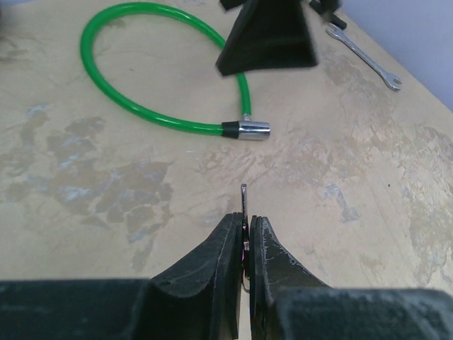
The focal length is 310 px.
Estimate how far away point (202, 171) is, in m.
0.343
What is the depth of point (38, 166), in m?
0.287
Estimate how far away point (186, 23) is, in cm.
43.9
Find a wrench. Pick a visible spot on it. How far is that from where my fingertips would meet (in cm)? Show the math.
Where the fingertips would meet: pixel (247, 222), depth ~ 14.8 cm
Wrench: pixel (335, 32), depth ~ 55.1 cm
Forward = object depth - fingertip depth = 55.1 - 14.8 = 40.3 cm
Right of the fingertips ~ 13.8 cm
Down from the fingertips ~ -27.6 cm
Straight-line distance = sqrt(forward**2 + right**2 + down**2) = sqrt(40.3**2 + 13.8**2 + (-27.6)**2) = 50.8 cm
